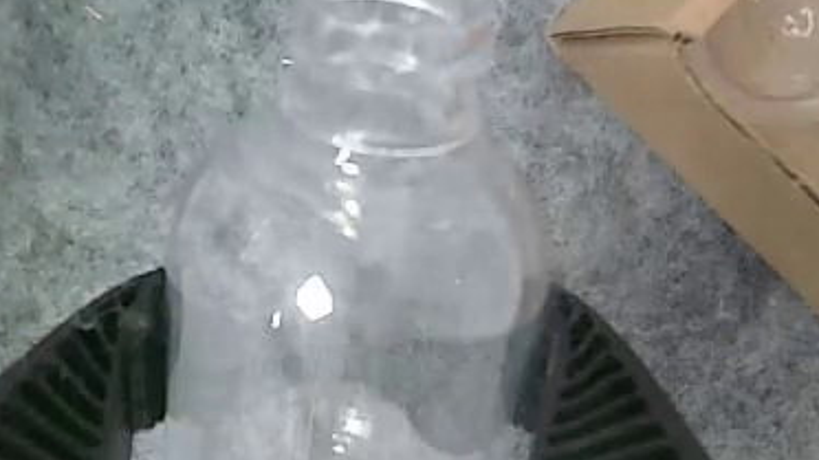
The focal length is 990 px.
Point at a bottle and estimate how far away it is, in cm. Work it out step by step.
Location: (320, 368)
Edge pixels: (171, 314), (537, 321)
Apparent size = sqrt((537 - 171)**2 + (321 - 314)**2) = 366 px
Real size ~ 4.9 cm
Depth = focal length * real size / apparent size = 990 * 4.9 / 366 = 13.3 cm
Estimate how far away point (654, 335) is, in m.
0.189
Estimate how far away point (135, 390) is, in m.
0.116
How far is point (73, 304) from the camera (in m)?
0.176
